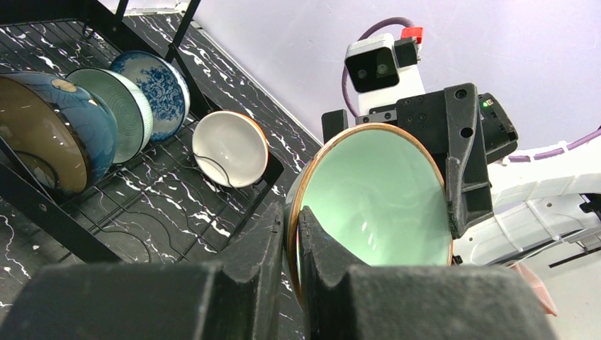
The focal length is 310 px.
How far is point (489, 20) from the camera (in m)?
0.601
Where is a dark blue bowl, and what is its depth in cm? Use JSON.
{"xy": [57, 120], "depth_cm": 25.4}
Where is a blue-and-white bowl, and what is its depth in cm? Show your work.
Pixel: (140, 66)
Edges: (132, 51), (179, 128)
Size in the image = √((179 - 132)² + (128 - 51)²) = 90 px
Actual size ≈ 11.9 cm
Depth = focal length × actual size / size in the image = 310 × 11.9 / 90 = 41.0 cm
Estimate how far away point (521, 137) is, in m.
0.678
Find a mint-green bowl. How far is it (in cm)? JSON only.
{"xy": [368, 184], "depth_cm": 18.8}
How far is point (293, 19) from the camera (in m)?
0.719
